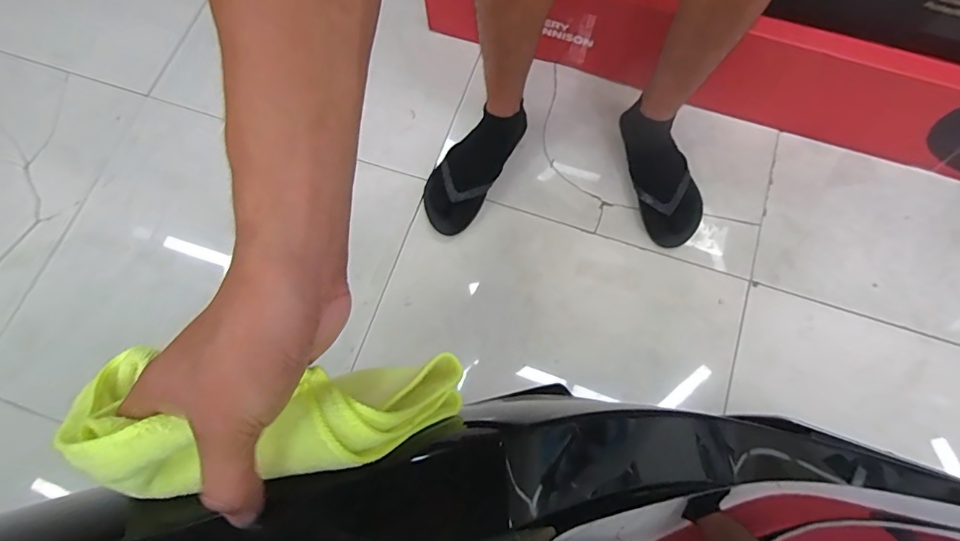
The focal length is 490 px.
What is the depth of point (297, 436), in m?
0.24
